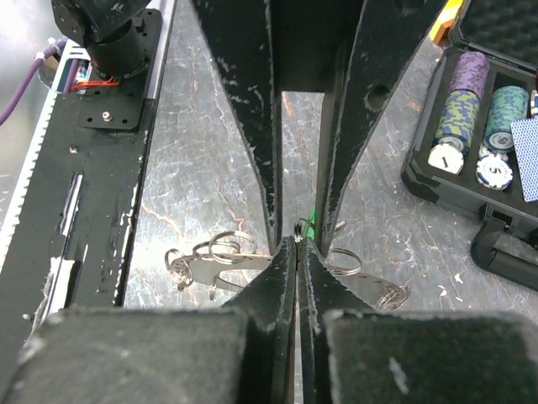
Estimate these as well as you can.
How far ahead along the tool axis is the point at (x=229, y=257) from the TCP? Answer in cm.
11.3 centimeters
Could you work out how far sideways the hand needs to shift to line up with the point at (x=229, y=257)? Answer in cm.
left 7.4 centimeters
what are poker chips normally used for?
they're used for placing bets in games like poker.
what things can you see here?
poker chip case, metal rings, purple cable, black gripper
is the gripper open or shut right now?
slightly open
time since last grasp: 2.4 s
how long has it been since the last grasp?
it's been 2.4 s since the last grasp.
